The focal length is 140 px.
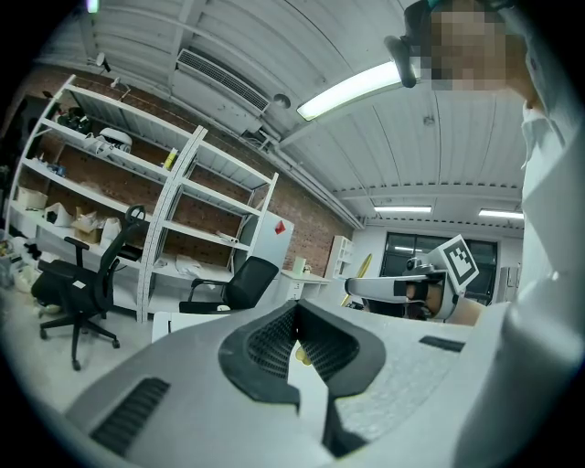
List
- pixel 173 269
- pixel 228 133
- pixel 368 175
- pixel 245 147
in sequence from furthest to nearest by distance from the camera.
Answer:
1. pixel 368 175
2. pixel 245 147
3. pixel 228 133
4. pixel 173 269

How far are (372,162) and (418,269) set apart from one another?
252.4cm

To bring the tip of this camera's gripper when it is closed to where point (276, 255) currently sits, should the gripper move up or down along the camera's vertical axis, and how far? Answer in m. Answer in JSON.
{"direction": "down", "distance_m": 0.258}

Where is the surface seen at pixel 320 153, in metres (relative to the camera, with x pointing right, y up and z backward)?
(0.473, 1.425, -2.258)

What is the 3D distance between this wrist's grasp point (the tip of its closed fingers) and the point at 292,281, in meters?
2.19

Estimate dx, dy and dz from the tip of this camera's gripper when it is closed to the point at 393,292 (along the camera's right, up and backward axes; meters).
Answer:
(0.119, -0.023, -0.036)

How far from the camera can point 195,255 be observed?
165.7cm

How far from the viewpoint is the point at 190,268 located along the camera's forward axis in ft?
3.71

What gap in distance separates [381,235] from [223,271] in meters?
4.54

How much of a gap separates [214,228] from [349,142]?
2.39 metres

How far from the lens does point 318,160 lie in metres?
2.47

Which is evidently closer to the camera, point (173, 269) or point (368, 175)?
point (173, 269)

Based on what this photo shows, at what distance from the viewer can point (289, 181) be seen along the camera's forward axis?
8.794 ft

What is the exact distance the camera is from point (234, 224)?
78.92 inches

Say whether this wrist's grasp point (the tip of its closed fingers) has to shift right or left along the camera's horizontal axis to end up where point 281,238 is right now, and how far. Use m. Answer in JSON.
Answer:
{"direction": "left", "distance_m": 0.182}

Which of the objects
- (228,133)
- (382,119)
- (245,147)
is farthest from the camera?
(245,147)

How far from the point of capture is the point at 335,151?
6.911 feet

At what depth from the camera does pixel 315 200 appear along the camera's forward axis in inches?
128.25

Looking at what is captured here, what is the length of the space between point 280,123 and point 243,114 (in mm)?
621

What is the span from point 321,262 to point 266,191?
92.18 inches

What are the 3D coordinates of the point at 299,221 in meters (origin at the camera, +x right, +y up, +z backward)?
(0.117, 0.233, -2.964)

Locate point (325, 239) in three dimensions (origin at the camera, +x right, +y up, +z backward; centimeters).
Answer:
(86.2, -17.9, -367.0)

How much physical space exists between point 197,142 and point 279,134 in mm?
1243

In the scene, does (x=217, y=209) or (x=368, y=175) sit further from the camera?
(x=368, y=175)

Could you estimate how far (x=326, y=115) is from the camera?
4.436 feet

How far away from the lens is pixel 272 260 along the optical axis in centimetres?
180.7

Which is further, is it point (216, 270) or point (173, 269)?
point (216, 270)
